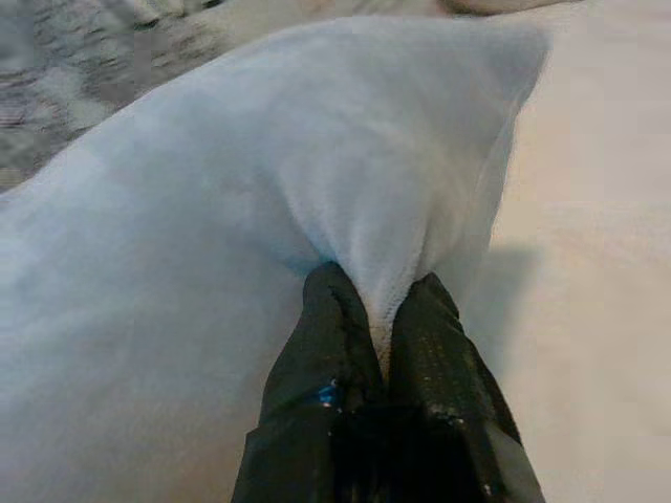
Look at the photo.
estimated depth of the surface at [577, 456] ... 23.5 centimeters
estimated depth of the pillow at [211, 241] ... 10.9 centimeters
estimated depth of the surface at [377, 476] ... 6.1 centimeters
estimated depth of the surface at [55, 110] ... 31.7 centimeters
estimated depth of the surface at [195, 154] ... 11.7 centimeters
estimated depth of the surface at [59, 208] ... 12.0 centimeters
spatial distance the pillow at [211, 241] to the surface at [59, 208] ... 4.9 centimeters
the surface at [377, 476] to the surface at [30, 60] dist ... 37.7 centimeters
